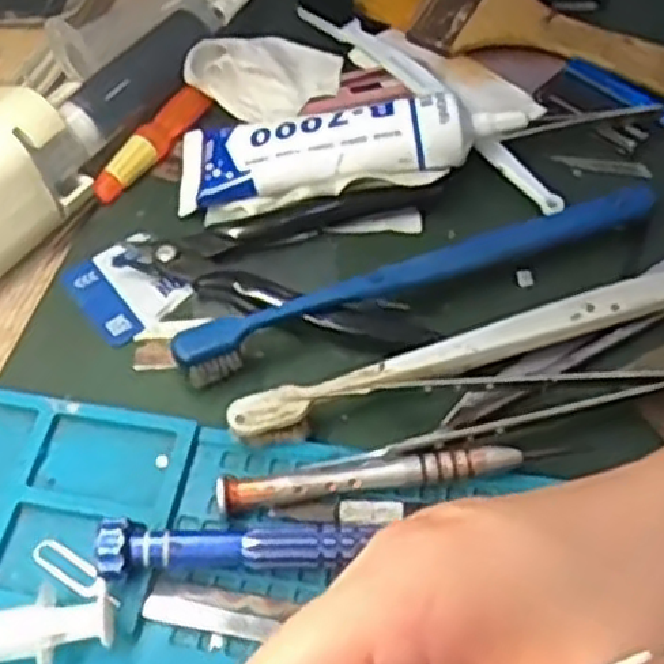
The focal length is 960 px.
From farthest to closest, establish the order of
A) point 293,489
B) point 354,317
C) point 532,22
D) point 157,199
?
point 532,22
point 157,199
point 354,317
point 293,489

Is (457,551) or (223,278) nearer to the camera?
(457,551)

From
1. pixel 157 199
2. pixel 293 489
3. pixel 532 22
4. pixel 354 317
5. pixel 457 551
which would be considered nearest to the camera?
pixel 457 551

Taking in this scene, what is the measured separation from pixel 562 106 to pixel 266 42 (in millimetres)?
130

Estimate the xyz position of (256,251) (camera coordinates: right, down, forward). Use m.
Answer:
(-0.028, -0.030, 0.358)

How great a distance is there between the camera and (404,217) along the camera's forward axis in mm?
366

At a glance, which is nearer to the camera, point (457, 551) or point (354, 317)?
point (457, 551)

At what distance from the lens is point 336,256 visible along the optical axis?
36.2cm

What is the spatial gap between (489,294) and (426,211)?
0.043m

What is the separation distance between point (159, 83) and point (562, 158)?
171 millimetres

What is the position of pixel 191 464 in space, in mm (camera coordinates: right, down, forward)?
(-45, 42, 306)

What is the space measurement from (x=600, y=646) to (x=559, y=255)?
7.35 inches

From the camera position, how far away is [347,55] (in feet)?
1.378

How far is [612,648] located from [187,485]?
15.7 centimetres

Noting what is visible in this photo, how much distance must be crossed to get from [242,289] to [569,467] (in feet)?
0.409

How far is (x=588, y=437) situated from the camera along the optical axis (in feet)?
0.999

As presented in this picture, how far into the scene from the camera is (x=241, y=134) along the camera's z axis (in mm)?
379

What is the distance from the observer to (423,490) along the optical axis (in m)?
0.296

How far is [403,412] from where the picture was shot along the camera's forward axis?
1.032 feet

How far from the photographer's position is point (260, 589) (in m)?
0.285

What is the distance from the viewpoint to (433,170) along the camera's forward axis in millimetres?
359

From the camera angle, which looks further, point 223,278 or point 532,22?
point 532,22

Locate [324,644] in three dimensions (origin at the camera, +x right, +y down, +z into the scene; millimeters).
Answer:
(-2, 59, 189)
